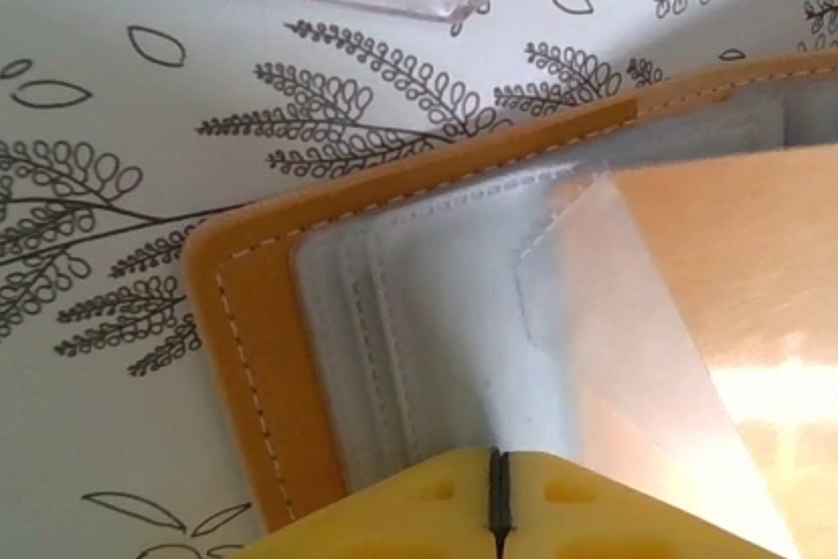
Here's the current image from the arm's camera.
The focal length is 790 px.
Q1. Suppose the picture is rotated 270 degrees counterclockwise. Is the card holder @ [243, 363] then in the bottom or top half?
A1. top

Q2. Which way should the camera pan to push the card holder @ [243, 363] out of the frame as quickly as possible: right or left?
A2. right

